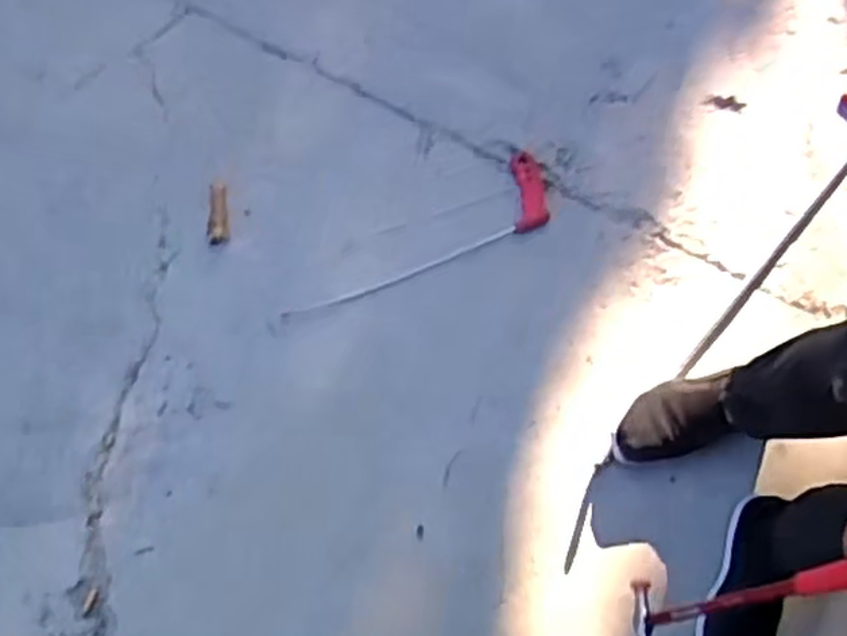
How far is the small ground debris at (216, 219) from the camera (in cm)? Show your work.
Endpoints: (221, 183), (217, 247)
Real span: about 9.1 cm
Span in pixels = sqrt((221 - 217)^2 + (247 - 183)^2) = 64 px
Focal length: about 900 px
Depth = focal length * real span / span in pixels = 900 * 9.1 / 64 = 128.0 cm
